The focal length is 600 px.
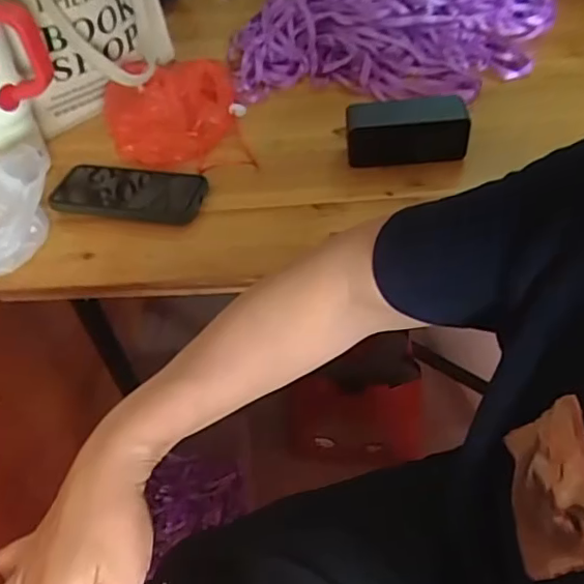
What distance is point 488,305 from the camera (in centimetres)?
35.9

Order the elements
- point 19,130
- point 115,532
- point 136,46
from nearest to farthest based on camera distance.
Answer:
1. point 115,532
2. point 19,130
3. point 136,46

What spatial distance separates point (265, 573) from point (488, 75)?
65.1cm

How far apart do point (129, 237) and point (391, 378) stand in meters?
0.539

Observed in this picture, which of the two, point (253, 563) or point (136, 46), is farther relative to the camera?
point (136, 46)

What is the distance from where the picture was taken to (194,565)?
0.488 meters

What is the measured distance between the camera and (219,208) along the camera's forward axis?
659 mm

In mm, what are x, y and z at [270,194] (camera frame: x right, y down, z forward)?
(-24, -108, 670)

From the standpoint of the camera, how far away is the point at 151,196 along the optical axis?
0.829 metres

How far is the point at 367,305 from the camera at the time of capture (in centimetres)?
42.1

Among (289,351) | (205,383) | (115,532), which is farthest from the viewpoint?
(289,351)

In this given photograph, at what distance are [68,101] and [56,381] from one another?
47.9 cm

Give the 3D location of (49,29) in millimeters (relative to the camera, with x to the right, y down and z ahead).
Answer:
(-272, -294, 678)

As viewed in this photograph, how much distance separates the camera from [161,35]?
0.819 meters

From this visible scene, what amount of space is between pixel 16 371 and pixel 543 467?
2.571 feet

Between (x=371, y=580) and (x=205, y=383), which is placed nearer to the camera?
(x=205, y=383)

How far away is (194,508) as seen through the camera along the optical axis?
3.674ft

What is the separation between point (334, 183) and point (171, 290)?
0.714 feet

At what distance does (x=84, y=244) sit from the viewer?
63.4 cm

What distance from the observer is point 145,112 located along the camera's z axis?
74.7 cm

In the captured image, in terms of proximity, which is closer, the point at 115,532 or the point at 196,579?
the point at 115,532

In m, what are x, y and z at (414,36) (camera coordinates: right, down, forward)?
(0.168, -0.350, 0.828)

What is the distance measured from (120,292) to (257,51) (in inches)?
16.99
